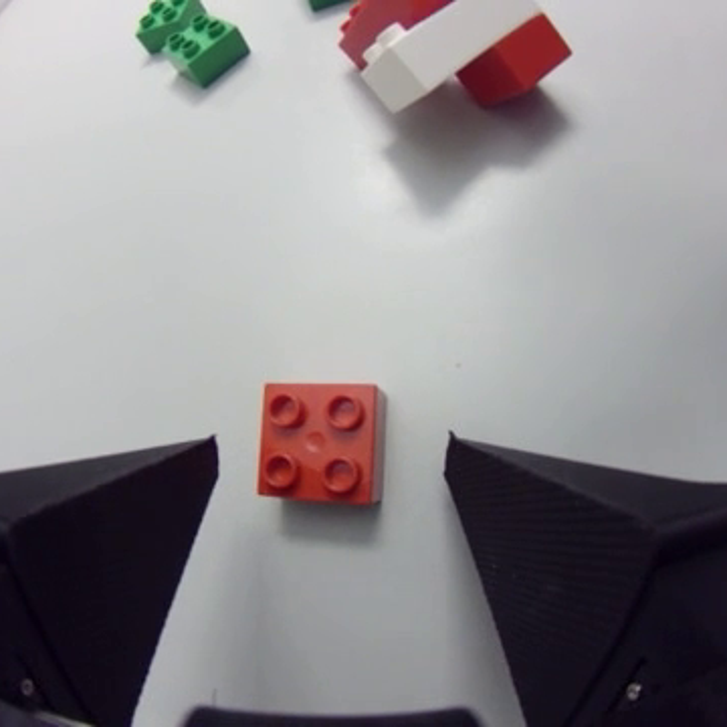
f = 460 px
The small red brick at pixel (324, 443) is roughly 3.2 cm across.
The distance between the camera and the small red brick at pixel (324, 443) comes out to 11.6 cm.
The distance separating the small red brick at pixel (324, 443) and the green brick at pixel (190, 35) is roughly 20.4 cm.
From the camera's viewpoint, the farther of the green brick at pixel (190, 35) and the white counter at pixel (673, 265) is the green brick.
